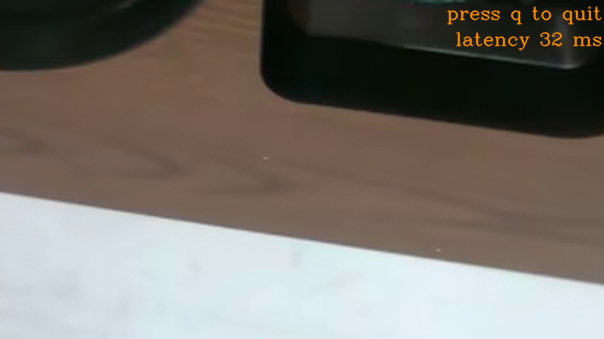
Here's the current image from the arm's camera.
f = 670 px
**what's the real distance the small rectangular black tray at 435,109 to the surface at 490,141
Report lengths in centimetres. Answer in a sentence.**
In the real scene, the small rectangular black tray at 435,109 and the surface at 490,141 are separated by 10.4 cm, point to point.

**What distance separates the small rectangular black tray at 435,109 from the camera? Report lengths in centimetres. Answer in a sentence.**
From the viewpoint of this photo, the small rectangular black tray at 435,109 is 35.2 cm away.

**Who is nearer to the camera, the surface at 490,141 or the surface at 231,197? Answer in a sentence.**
Weighing the surface at 490,141 against the surface at 231,197 for camera distance, the nearer is the surface at 490,141.

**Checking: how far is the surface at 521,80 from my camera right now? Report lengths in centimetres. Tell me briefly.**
The surface at 521,80 is at a depth of 36.3 cm.

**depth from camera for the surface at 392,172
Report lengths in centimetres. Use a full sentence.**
The camera's distance to the surface at 392,172 comes out to 48.9 cm.

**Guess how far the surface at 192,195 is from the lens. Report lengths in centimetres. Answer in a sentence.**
The surface at 192,195 lies at roughly 55.6 cm from the camera.

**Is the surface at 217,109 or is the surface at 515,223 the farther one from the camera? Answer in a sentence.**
Looking at the surface at 217,109 and the surface at 515,223, the one further back is the surface at 515,223.

